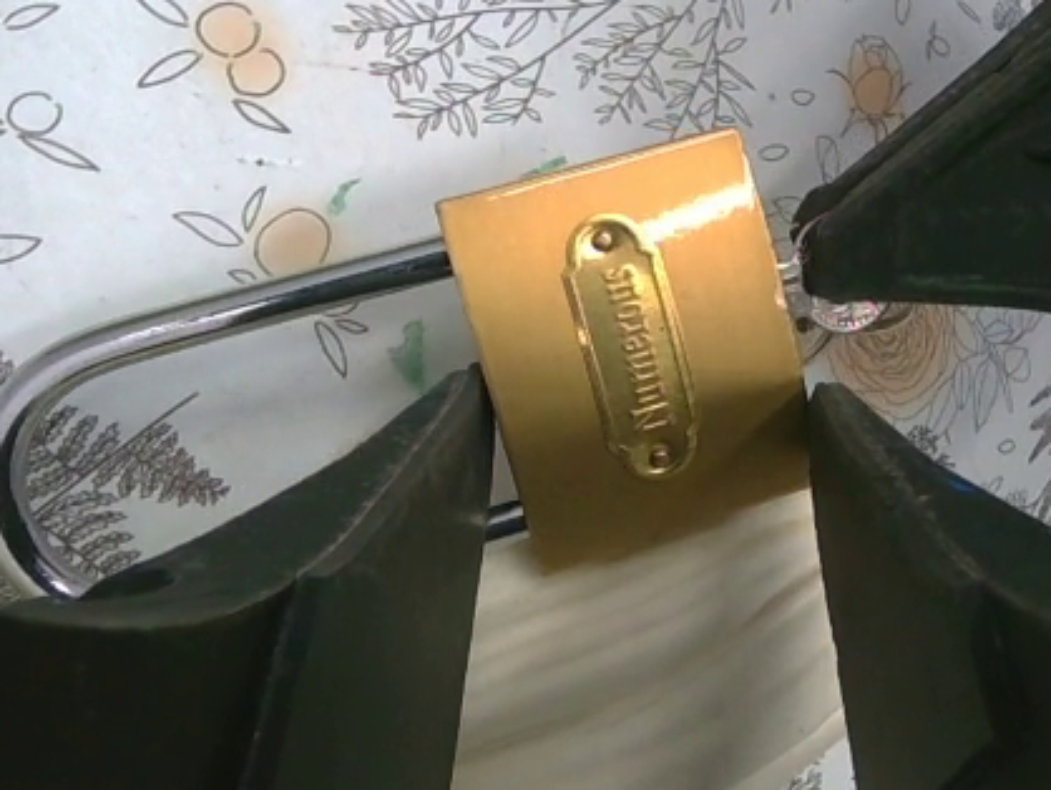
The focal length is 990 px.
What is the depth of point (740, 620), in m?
0.156
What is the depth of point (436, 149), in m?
0.176
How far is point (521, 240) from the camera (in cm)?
13.5
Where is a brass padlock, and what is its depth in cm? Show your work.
Pixel: (619, 280)
Edge pixels: (586, 165), (692, 530)
Size in pixels = sqrt((692 - 586)^2 + (530 - 165)^2) = 380 px
Actual size ≈ 5.6 cm
Depth = focal length * actual size / size in pixels = 990 * 5.6 / 380 = 14.6 cm
